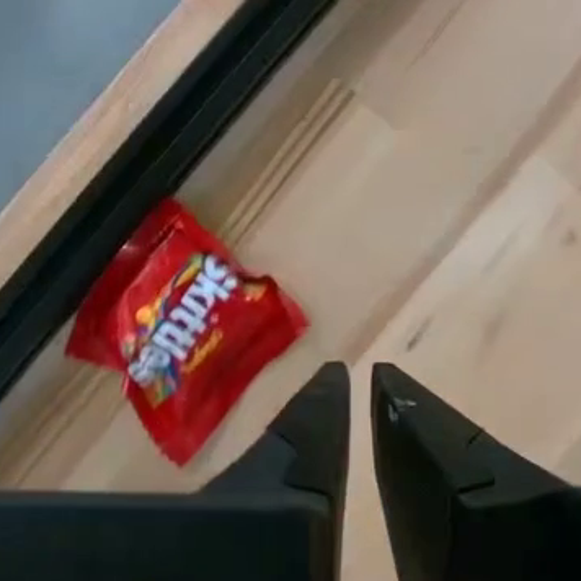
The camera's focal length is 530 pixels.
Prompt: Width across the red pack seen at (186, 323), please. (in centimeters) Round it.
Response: Roughly 7 cm.

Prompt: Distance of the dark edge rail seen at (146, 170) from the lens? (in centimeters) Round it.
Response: Roughly 19 cm.

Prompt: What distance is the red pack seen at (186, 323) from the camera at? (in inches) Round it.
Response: Roughly 7 in.

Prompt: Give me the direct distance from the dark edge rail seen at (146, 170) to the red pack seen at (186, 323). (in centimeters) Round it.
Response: Roughly 6 cm.

